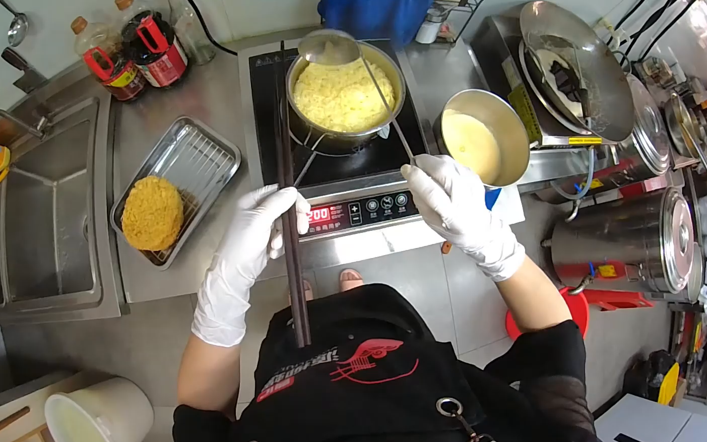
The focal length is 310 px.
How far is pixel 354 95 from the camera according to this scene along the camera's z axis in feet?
1.555

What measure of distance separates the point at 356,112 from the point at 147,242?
0.462 m

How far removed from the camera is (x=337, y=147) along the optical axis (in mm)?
496

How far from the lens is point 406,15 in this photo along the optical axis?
1.841 ft

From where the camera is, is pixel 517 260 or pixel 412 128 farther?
pixel 412 128

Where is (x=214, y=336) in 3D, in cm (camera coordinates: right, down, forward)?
(-15.1, 12.6, 29.5)

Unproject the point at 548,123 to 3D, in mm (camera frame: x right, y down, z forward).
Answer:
(532, -266, 691)

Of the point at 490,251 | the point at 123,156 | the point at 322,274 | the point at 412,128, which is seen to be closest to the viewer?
the point at 490,251

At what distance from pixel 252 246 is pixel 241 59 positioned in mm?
452

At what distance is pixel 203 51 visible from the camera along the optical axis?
62.3 centimetres

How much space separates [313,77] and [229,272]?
0.339 meters

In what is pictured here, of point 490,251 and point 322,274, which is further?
point 322,274

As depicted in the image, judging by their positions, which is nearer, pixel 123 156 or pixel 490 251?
pixel 490 251

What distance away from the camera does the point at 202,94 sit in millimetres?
725

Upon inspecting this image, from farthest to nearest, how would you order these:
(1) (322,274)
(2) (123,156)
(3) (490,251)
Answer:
(1) (322,274)
(2) (123,156)
(3) (490,251)

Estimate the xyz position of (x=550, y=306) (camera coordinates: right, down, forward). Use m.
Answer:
(0.252, 0.106, 0.325)

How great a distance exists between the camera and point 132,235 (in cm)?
50.3

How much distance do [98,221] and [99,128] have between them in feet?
0.813

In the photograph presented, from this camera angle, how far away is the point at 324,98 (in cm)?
47.2

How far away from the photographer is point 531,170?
34.34 inches

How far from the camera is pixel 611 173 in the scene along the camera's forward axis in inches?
35.85

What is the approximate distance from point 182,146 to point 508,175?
72.2cm

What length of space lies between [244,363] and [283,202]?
17.03 inches
